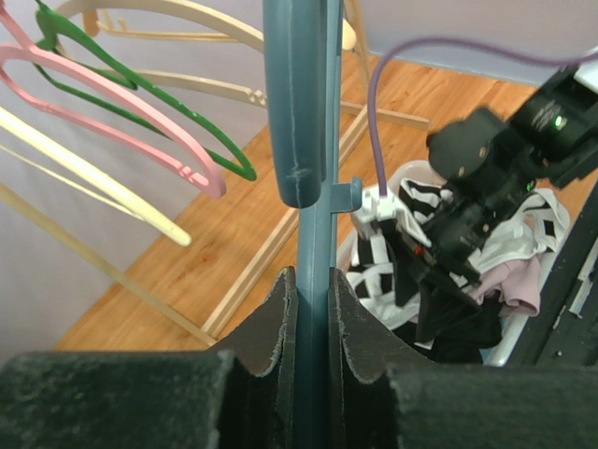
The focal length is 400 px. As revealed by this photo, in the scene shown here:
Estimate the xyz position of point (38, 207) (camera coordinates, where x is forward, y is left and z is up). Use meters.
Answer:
(0.709, 0.446, 0.030)

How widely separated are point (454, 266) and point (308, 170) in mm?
326

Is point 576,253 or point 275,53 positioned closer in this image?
point 275,53

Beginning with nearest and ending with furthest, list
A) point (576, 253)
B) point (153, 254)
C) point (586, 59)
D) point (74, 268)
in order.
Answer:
point (586, 59) → point (576, 253) → point (74, 268) → point (153, 254)

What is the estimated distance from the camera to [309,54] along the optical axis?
0.271 ft

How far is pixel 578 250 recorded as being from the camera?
60.4cm

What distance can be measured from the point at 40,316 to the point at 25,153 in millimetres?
318

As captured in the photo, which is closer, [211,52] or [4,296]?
[4,296]

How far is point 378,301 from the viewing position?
0.479 metres

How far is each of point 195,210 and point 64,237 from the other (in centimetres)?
47.4

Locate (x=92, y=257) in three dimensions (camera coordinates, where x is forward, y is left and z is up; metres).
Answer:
(0.485, 0.243, -0.039)

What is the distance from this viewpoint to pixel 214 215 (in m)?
0.891

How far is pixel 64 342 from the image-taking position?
0.817 meters

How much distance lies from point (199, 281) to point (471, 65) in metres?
0.770

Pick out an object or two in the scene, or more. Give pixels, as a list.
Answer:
- hanger [296, 94]

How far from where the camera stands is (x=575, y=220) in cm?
63.3

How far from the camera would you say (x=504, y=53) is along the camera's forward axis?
83.8 centimetres

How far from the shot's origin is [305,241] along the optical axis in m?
0.120
